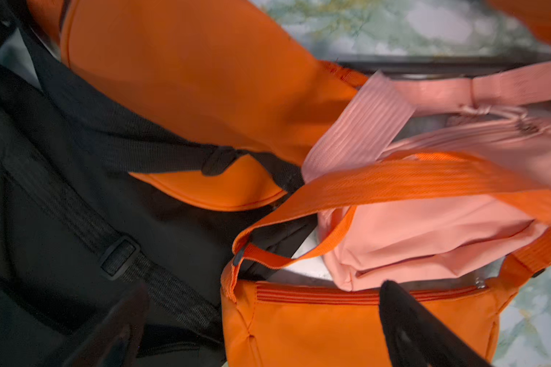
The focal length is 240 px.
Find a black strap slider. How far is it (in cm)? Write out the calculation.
Location: (122, 253)
Opposite edges: (107, 248), (129, 266)
Size in pixels = √((129 − 107)² + (266 − 248)²) = 28 px
Physical size ≈ 2.4 cm
Distance = focal length × physical size / size in pixels = 240 × 2.4 / 28 = 20.6 cm
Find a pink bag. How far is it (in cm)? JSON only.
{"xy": [436, 238], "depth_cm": 26.3}
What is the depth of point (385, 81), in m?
0.189
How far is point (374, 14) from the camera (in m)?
0.273
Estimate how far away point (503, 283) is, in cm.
28.2
